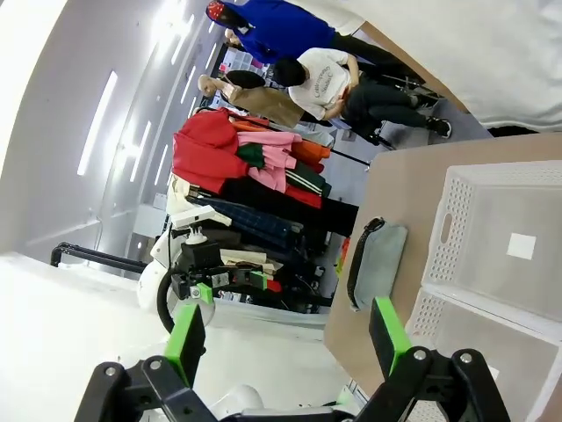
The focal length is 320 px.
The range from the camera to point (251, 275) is 0.5 meters.
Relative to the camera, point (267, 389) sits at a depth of 1.8 meters.
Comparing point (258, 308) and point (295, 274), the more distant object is point (295, 274).
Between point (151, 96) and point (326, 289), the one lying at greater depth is point (151, 96).
